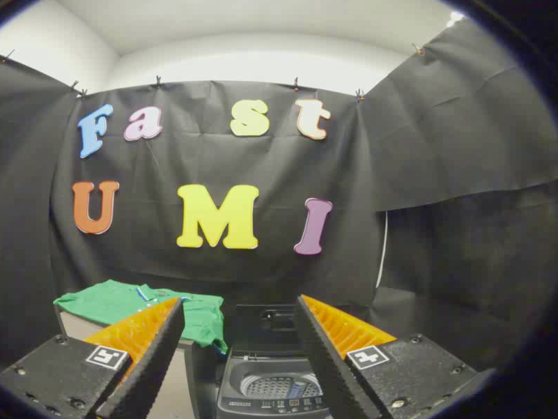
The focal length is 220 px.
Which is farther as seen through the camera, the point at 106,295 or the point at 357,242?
the point at 357,242

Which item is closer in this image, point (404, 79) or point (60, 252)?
point (404, 79)

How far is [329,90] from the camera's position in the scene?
3.299ft

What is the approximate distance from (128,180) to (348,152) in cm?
106.7

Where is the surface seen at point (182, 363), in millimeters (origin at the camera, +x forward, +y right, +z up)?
(289, -163, -331)

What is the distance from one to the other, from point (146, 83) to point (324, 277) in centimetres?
155.9

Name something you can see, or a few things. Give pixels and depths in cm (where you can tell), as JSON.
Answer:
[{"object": "green clothes", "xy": [139, 304], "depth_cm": 44.2}, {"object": "washing machine", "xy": [272, 394]}, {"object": "cabinet", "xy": [177, 391]}]

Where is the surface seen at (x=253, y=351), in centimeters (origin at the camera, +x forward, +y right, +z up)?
(57.7, -5.8, -52.2)

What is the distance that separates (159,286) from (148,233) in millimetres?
300

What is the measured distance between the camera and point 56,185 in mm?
773

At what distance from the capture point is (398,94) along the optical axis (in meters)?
0.677

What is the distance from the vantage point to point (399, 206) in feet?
2.546

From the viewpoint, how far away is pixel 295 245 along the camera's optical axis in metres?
0.993

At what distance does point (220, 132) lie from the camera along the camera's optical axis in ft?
3.147

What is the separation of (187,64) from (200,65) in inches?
3.53

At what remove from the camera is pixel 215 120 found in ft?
3.141

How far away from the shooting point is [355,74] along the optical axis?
1080mm

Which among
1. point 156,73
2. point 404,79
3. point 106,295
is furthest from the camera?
point 156,73
